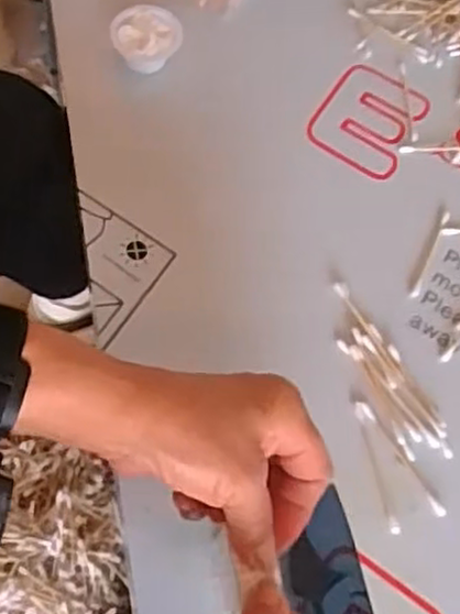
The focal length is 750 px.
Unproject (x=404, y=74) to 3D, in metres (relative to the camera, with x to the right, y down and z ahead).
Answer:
(0.136, -0.183, 0.589)

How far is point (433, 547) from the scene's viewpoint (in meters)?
0.474

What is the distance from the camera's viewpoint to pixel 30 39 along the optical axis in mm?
1050

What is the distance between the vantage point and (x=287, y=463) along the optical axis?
1.265 ft

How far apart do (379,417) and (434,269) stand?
111 mm

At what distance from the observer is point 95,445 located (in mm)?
347

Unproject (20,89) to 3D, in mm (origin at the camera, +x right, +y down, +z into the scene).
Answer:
(-154, -159, 524)

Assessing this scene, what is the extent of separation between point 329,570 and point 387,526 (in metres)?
0.043

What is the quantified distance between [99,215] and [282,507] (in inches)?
8.85

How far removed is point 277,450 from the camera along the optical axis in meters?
0.375

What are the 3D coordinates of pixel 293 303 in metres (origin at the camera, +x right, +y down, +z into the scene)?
(0.039, -0.006, 0.511)

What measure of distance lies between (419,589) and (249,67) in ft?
1.214

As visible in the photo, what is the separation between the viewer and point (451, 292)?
1.743ft

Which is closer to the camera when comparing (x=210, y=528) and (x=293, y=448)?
(x=293, y=448)

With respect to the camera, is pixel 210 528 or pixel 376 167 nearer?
pixel 210 528

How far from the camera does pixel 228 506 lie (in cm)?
35.5

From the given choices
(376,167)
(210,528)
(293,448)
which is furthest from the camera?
(376,167)

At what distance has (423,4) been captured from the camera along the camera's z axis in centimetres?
60.5

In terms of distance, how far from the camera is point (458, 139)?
574mm

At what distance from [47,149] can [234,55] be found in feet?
0.562

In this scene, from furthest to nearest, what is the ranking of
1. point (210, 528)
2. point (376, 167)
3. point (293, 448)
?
point (376, 167) > point (210, 528) > point (293, 448)

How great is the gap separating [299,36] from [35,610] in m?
0.589
